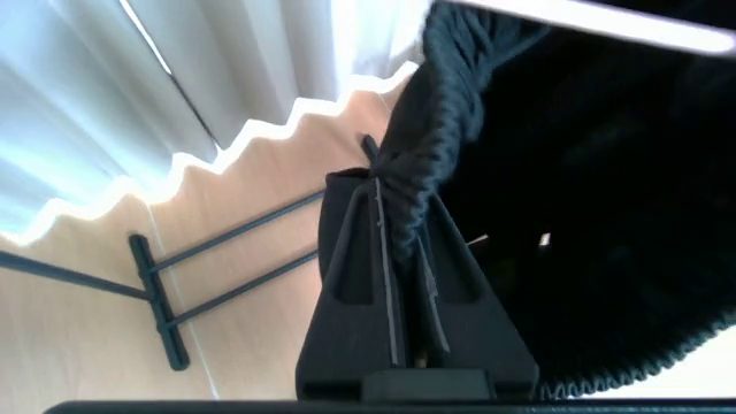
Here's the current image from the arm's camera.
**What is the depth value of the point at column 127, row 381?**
0.99 m

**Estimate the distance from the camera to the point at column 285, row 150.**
1.29 m

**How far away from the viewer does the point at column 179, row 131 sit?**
1.09 m

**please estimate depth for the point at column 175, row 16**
0.80 m

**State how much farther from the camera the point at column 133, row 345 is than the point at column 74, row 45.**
0.29 m

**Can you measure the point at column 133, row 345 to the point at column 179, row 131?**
0.62 m

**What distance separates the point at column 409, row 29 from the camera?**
1.20 m

